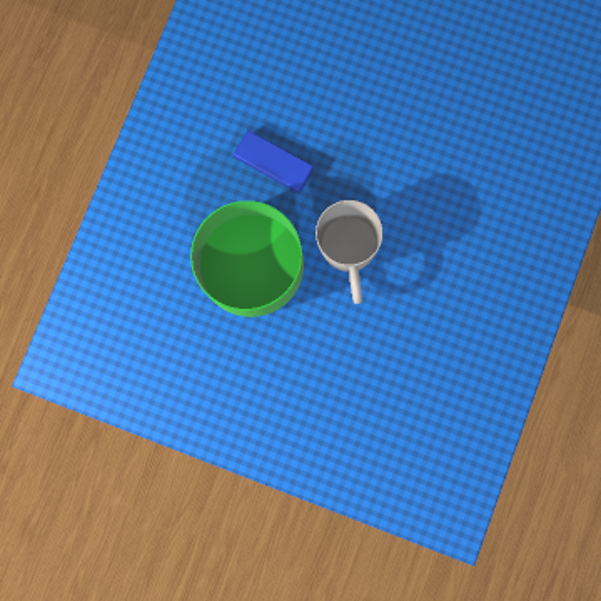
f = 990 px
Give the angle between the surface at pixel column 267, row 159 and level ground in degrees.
1
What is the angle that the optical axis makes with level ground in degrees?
82
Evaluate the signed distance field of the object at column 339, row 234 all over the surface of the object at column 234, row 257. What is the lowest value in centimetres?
1.8
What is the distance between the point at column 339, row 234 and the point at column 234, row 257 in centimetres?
12.3
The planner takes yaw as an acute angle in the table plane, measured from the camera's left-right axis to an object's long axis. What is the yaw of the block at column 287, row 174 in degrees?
30
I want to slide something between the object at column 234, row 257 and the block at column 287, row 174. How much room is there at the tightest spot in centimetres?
3.8
